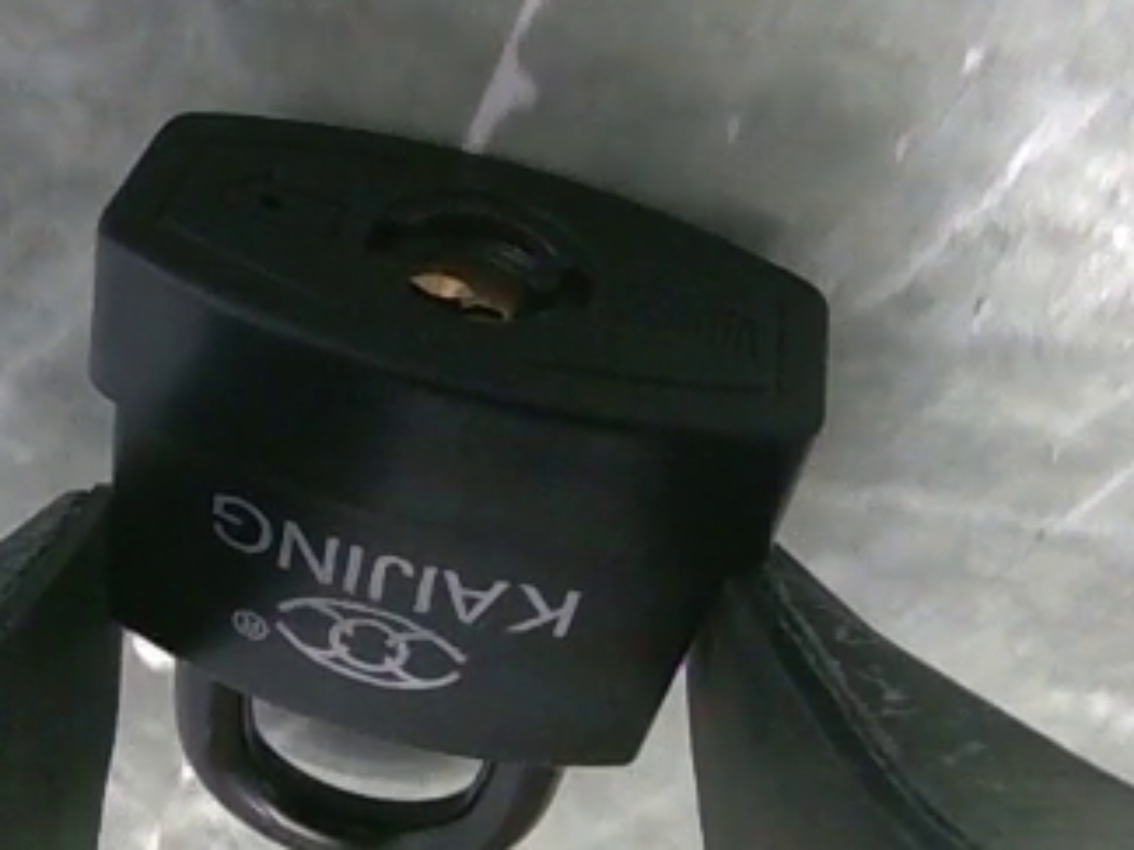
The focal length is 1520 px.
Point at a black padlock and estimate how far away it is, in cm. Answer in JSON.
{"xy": [453, 372], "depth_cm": 10.9}
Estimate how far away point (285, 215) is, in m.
0.12
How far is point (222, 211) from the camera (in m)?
0.12
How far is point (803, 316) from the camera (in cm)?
12.5
